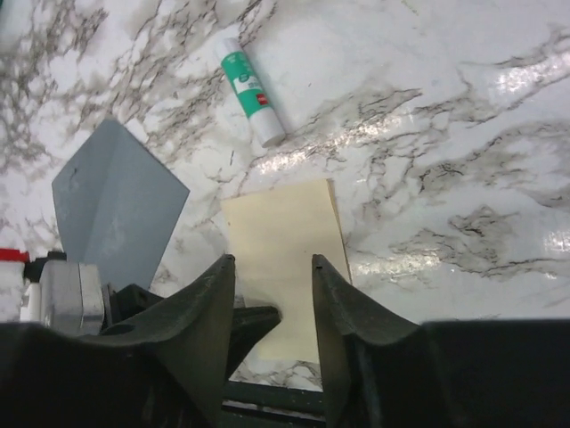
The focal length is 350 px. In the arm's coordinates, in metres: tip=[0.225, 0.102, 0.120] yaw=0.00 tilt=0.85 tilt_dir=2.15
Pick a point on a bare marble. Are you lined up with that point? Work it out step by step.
Bare marble: at (428, 106)
Where the gripper would land if it went straight down: (363, 217)
Offset right in the image ≈ 0.039 m
Offset up in the image ≈ 0.071 m
Image right, in the arm's axes = (cos(yaw), sin(yaw)) = (cos(0.00), sin(0.00)) = (1.000, 0.000)
Image up, in the arm's axes = (-sin(yaw), cos(yaw)) = (0.000, 1.000)
Move = offset right × image right + offset up × image up = 0.039 × (1.000, 0.000) + 0.071 × (0.000, 1.000) = (0.039, 0.071) m
New position = tip + move = (0.225, 0.102) + (0.039, 0.071) = (0.264, 0.173) m
Distance to move = √(0.039² + 0.071²) = 0.081 m
Lined up (within 0.02 m)? 0.081 ≥ 0.02, so no
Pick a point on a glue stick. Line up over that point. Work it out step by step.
Glue stick: at (240, 73)
Where the gripper would land if it went straight down: (363, 217)
Offset right in the image ≈ -0.086 m
Offset up in the image ≈ 0.100 m
Image right, in the arm's axes = (cos(yaw), sin(yaw)) = (cos(0.00), sin(0.00)) = (1.000, 0.000)
Image up, in the arm's axes = (-sin(yaw), cos(yaw)) = (0.000, 1.000)
Move = offset right × image right + offset up × image up = -0.086 × (1.000, 0.000) + 0.100 × (0.000, 1.000) = (-0.086, 0.100) m
New position = tip + move = (0.225, 0.102) + (-0.086, 0.100) = (0.139, 0.202) m
Distance to move = √((-0.086)² + 0.100²) = 0.132 m
Lined up already (within 0.02 m)? 0.132 ≥ 0.02, so no
